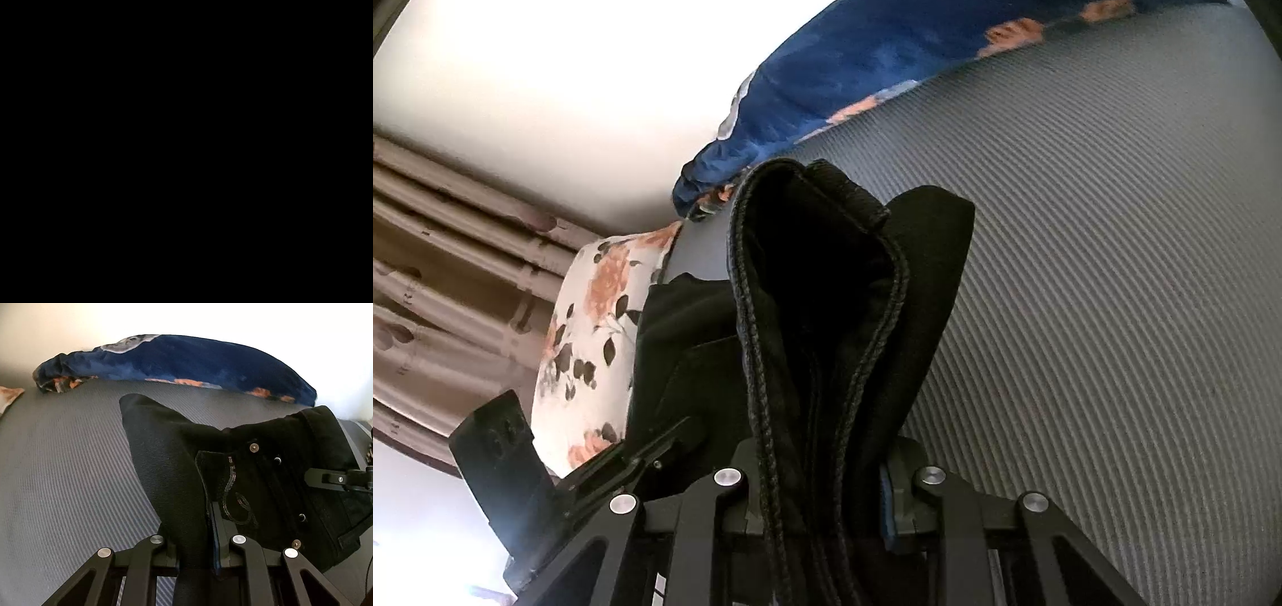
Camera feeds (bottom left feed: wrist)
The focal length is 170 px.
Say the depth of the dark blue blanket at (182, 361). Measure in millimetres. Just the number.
321
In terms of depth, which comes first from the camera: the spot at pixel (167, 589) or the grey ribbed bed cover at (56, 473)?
spot at pixel (167, 589)
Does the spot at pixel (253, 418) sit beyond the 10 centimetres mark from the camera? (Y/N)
Y
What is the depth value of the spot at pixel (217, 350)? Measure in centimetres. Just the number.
32.0
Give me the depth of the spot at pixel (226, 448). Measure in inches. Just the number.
5.9
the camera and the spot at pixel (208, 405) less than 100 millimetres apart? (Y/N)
N
